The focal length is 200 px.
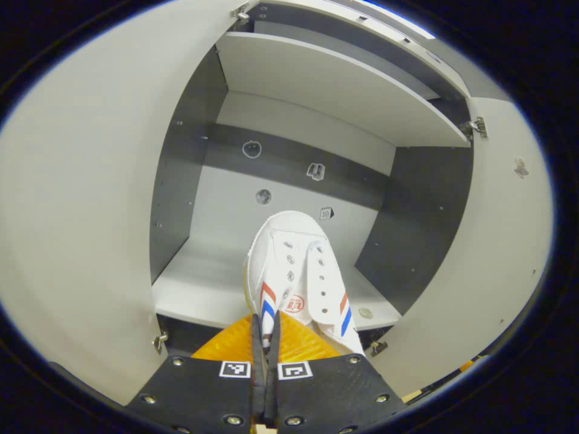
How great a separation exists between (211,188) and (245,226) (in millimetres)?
91

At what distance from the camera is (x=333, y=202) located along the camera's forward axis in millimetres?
345

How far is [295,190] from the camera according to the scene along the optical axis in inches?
12.65

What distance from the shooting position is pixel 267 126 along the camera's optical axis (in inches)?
10.95

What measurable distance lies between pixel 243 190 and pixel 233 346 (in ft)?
0.861

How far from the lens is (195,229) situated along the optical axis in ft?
0.989

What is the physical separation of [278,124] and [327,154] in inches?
3.98

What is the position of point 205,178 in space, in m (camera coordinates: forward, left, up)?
(0.281, 0.133, 0.071)

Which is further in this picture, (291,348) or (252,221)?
(252,221)

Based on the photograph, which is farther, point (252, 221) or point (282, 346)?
point (252, 221)

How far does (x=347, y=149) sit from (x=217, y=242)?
300mm

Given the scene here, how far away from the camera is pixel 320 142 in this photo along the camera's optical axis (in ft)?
1.005

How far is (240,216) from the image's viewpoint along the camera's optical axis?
314mm

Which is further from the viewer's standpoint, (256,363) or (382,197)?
(382,197)

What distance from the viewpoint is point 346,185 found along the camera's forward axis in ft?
1.116

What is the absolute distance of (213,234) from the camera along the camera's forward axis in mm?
312

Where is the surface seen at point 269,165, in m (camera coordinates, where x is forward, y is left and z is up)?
(0.299, 0.030, 0.094)
